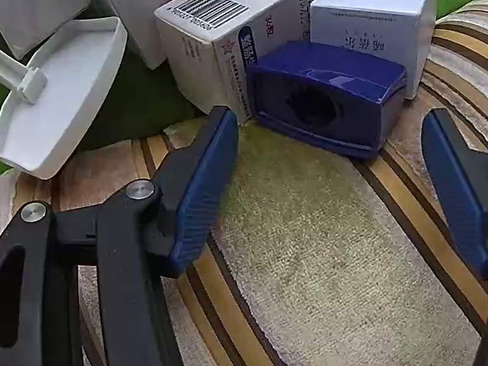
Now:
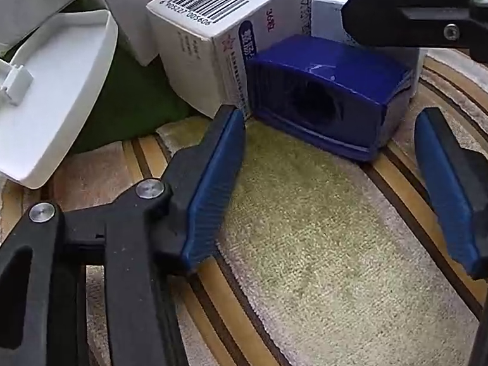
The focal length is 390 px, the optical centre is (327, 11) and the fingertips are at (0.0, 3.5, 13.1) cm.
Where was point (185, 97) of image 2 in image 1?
[191, 98]
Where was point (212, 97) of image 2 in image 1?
[215, 98]
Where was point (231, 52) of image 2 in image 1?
[231, 56]
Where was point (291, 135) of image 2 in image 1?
[289, 136]
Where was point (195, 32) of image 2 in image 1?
[198, 37]
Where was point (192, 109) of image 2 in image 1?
[197, 110]
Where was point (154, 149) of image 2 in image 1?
[160, 147]
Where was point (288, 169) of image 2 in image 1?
[282, 165]
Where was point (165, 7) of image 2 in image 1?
[171, 13]
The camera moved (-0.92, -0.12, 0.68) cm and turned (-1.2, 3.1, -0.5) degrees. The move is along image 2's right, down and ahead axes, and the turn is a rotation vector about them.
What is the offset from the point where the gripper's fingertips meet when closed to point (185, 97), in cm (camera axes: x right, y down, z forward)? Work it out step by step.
Match in image 1: (191, 98)
Lens distortion: large, but it mostly cancels out here
Corrected for the turn = (191, 98) rotated by (1.2, -3.1, 0.5) degrees = (167, 90)
Parallax in x = 167 - 185 = -18 px
Pixels from centre = 167 - 327 = -160 px
Depth = (focal length * move right - pixels from centre * move ahead) / parallax = (390 * (-0.92) - (-160) * 0.68) / (-18) = (-358.8 - (-108.8)) / (-18) = -250 / (-18) = 13.9 cm
Right of the camera: about -5.4 cm
Down from the camera: about 3.3 cm
Offset = (right, down, depth) - fingertips = (-5.4, 3.3, 13.9) - (0.0, 3.5, 13.1) = (-5.4, -0.2, 0.8) cm
Would the fingertips close on that exact spot? no
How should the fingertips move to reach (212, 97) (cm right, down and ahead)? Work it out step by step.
Match in image 1: (215, 98)
Lens distortion: small
Corrected for the turn = (215, 98) rotated by (1.2, -3.1, 0.5) degrees = (192, 90)
Parallax in x = 192 - 212 = -20 px
Pixels from centre = 192 - 327 = -135 px
Depth = (focal length * move right - pixels from centre * move ahead) / parallax = (390 * (-0.92) - (-135) * 0.68) / (-20) = (-358.8 - (-91.8)) / (-20) = -267 / (-20) = 13.3 cm
Right of the camera: about -4.1 cm
Down from the camera: about 3.1 cm
Offset = (right, down, depth) - fingertips = (-4.1, 3.1, 13.3) - (0.0, 3.5, 13.1) = (-4.1, -0.4, 0.2) cm
Would the fingertips close on that exact spot? maybe
